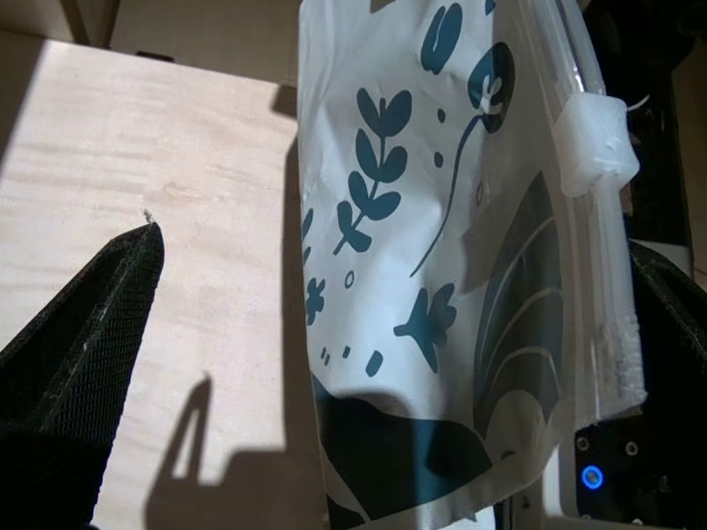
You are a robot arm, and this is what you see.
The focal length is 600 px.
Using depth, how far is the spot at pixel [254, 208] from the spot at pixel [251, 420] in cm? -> 11.7 centimeters
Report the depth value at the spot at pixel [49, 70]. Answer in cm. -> 34.3 centimeters
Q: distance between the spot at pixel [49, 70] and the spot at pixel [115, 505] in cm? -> 24.5 centimeters
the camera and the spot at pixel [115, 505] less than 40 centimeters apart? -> yes
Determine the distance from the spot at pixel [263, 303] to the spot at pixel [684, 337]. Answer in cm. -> 25.4 centimeters
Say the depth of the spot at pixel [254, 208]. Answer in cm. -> 33.8 centimeters
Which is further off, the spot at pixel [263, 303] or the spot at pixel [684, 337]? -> the spot at pixel [263, 303]
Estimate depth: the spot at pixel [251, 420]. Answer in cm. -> 30.1 centimeters
